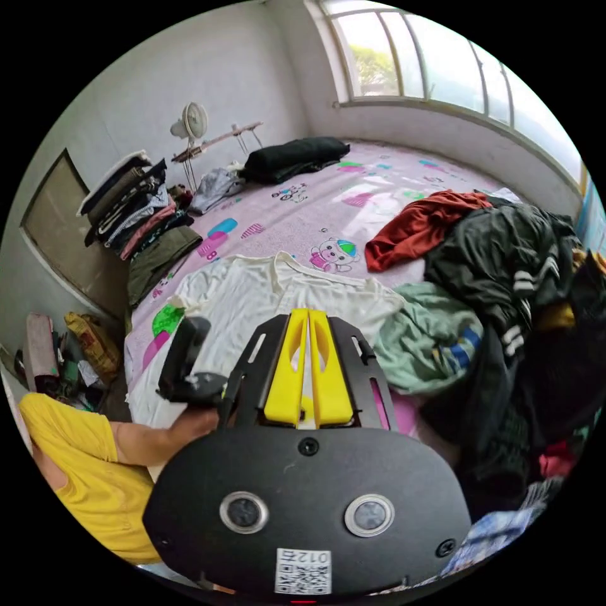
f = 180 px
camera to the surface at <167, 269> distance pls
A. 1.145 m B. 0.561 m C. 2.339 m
B.
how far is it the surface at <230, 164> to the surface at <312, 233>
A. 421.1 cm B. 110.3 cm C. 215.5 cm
B.
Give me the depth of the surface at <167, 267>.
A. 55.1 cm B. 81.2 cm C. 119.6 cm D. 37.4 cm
A.
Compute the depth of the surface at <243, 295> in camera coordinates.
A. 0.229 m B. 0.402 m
B.
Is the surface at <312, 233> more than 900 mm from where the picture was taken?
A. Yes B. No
B.
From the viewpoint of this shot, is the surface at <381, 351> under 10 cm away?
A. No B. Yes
A.
